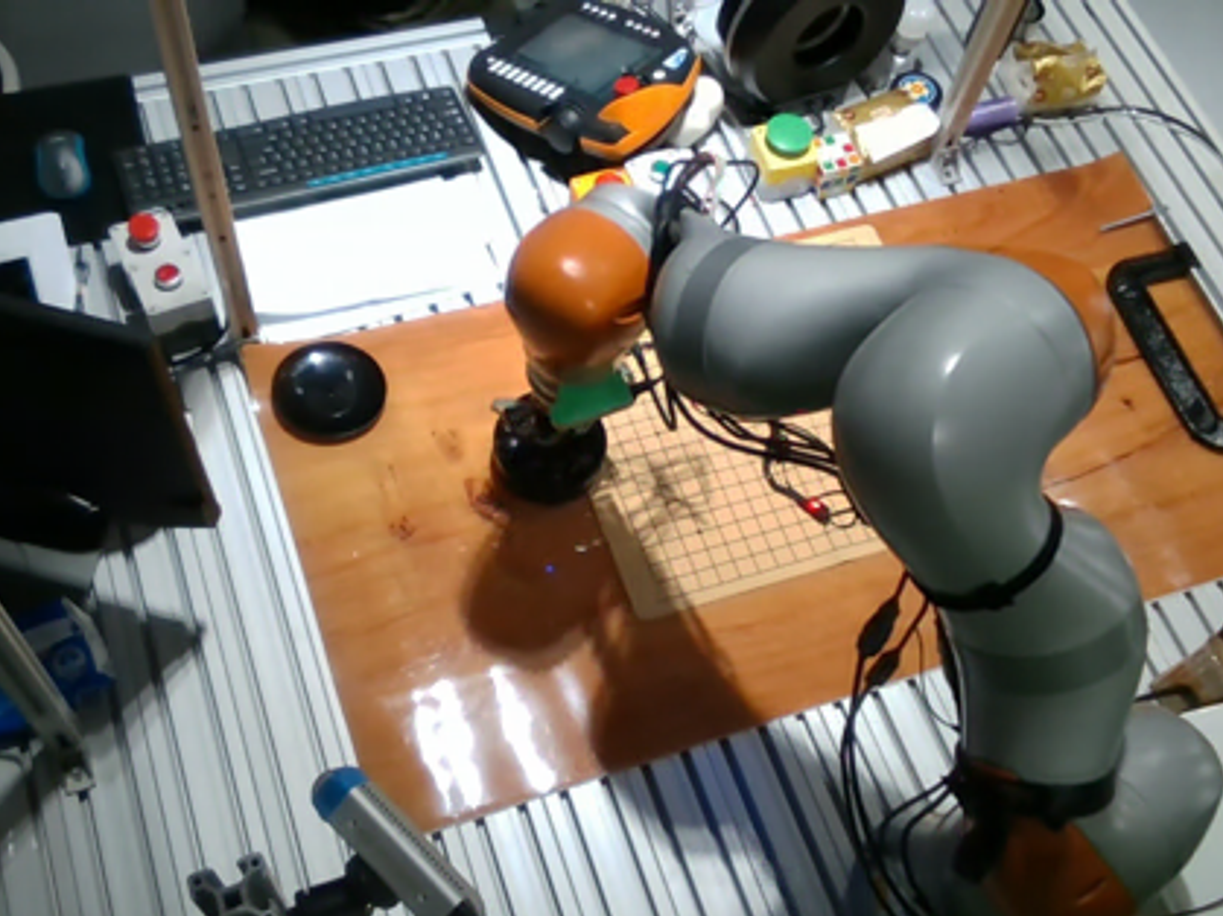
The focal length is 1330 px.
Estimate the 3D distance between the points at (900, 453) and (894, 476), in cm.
1.6
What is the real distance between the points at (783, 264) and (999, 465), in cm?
23.2
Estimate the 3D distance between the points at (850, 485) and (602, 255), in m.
0.338
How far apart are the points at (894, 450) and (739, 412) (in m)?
0.199
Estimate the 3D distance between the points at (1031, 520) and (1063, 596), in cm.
6.6
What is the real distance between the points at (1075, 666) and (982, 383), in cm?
22.6
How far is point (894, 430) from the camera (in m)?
0.797
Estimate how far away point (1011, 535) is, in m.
0.827
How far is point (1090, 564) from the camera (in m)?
0.870
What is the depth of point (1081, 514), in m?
0.887
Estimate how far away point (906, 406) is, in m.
0.794
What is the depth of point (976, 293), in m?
0.825
